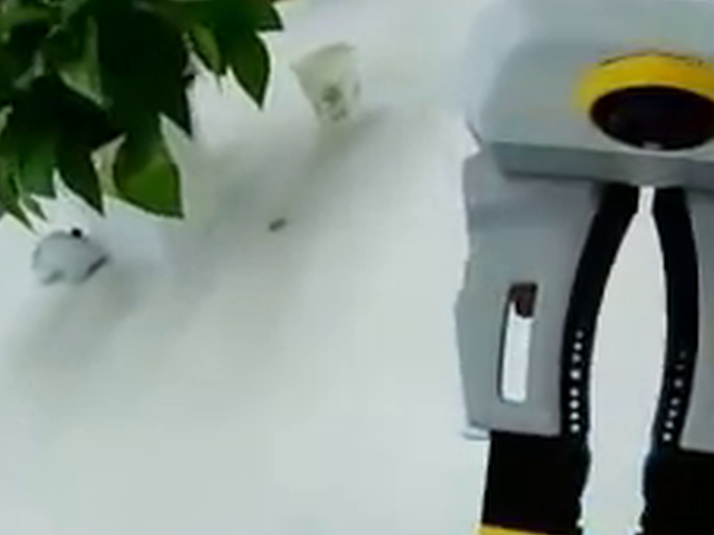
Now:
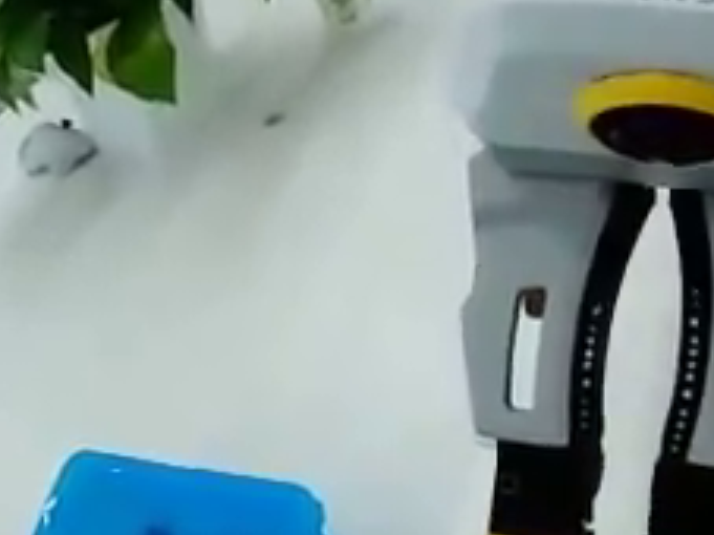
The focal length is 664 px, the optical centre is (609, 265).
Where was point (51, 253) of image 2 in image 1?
[75, 363]
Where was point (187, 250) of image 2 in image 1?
[207, 361]
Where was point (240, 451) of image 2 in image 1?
out of view
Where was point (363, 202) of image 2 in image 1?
[370, 309]
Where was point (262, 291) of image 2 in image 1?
[284, 401]
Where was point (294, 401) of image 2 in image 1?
[325, 506]
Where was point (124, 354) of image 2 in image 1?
[158, 465]
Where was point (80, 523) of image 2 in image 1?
out of view
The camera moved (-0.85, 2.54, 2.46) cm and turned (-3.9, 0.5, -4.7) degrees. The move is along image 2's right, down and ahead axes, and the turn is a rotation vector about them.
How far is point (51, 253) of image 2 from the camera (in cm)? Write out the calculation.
Same point in image 1: (75, 363)
Lens distortion: too large to triangulate
Depth by eye ≈ 37.6 cm
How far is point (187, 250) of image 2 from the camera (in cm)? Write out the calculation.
Same point in image 1: (207, 361)
Lens distortion: too large to triangulate
Depth by eye ≈ 36.1 cm
